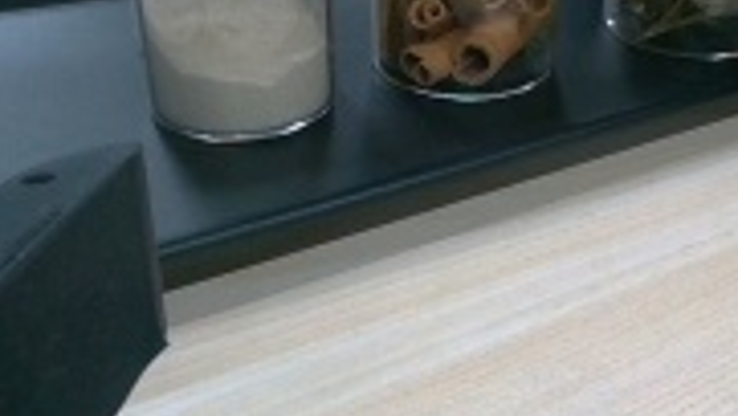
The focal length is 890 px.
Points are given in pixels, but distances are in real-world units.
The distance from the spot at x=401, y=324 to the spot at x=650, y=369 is 2.5 inches.
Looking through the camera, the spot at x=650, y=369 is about 8.5 inches away.
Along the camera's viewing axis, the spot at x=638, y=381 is 8.4 inches out.
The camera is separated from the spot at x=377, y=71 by 13.3 inches.
